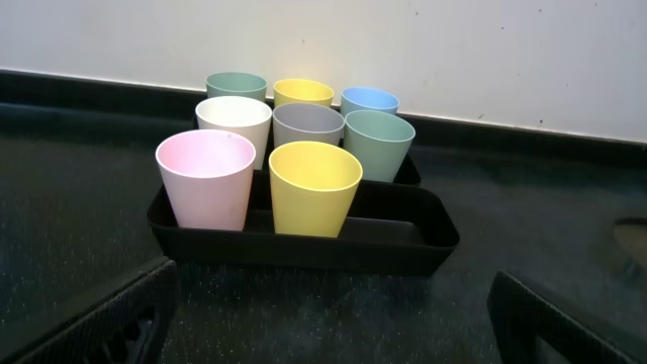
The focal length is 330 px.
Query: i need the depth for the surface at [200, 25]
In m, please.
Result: 0.473 meters.
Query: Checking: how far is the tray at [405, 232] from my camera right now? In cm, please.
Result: 35.1 centimeters.
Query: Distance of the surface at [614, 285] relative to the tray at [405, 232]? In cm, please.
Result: 21.2 centimeters.
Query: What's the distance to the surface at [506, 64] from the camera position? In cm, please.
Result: 51.8 centimeters.
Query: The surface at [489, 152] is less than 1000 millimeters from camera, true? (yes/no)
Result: Yes.
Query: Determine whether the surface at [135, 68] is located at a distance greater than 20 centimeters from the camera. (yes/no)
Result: Yes.
